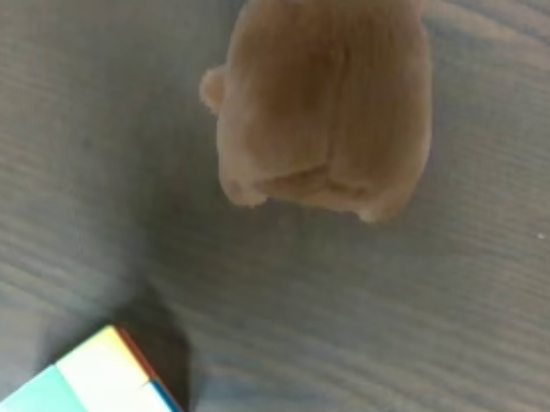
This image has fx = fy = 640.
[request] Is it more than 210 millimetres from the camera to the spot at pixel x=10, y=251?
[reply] yes
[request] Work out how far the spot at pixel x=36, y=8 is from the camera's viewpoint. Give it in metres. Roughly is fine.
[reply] 0.30
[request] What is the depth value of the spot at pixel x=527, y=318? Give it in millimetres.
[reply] 299
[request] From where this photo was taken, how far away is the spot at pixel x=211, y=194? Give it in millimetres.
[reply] 292
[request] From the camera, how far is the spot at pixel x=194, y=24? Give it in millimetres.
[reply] 310
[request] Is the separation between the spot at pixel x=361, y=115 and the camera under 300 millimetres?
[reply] yes
